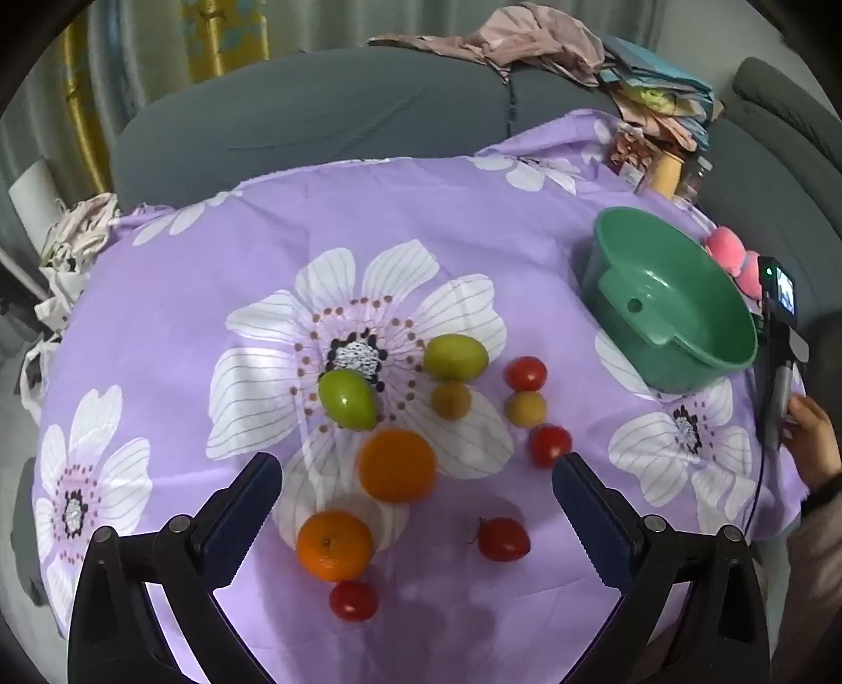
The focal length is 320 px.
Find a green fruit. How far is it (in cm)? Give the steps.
Pixel: (346, 395)
Edge pixels: (347, 369), (347, 428)
Size in pixels = 428 - 369 = 59 px
Real size ≈ 3.9 cm
Distance = focal length * real size / size in pixels = 320 * 3.9 / 59 = 21.2 cm
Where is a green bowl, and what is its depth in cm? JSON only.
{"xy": [673, 312], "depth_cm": 29.1}
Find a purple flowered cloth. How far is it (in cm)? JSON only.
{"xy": [209, 324], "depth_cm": 24.1}
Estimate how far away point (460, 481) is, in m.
0.199
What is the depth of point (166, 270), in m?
0.284
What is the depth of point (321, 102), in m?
0.383
